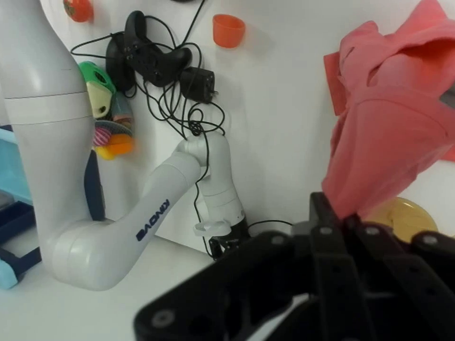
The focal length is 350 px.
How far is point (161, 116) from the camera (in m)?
0.808
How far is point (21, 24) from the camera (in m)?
0.409
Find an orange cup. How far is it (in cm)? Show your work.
Location: (229, 25)
Opposite edges: (213, 31), (244, 31)
Size in the image = 244 - 213 = 31 px
Real size: about 5.7 cm
Depth = focal length * real size / size in the image = 350 * 5.7 / 31 = 64.4 cm
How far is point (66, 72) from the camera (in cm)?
44.0
